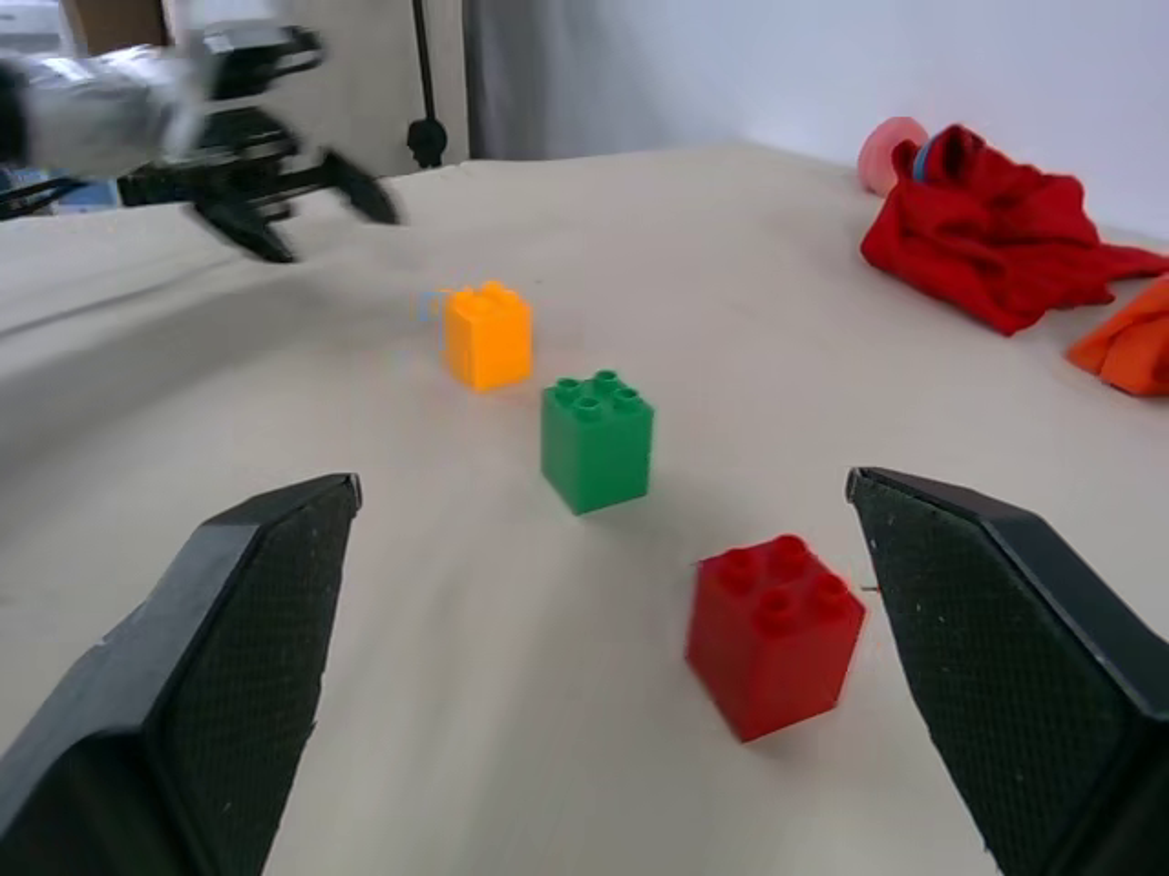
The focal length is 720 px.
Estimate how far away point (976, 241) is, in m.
0.44
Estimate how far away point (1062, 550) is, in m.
0.07
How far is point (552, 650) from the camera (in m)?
0.21
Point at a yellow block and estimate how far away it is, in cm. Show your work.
Pixel: (488, 320)
Edges: (487, 283), (487, 389)
Size in pixels = 389 − 283 = 106 px
Actual size ≈ 5.2 cm
Distance = focal length × actual size ÷ size in pixels = 720 × 5.2 ÷ 106 = 35.3 cm
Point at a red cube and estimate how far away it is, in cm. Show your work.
Pixel: (777, 621)
Edges: (742, 547), (808, 718)
Size in pixels = √((808 − 742)² + (718 − 547)²) = 183 px
Actual size ≈ 4.7 cm
Distance = focal length × actual size ÷ size in pixels = 720 × 4.7 ÷ 183 = 18.5 cm
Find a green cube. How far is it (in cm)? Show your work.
Pixel: (594, 420)
Edges: (597, 375), (597, 510)
Size in pixels = 510 − 375 = 135 px
Actual size ≈ 5.0 cm
Distance = focal length × actual size ÷ size in pixels = 720 × 5.0 ÷ 135 = 26.7 cm
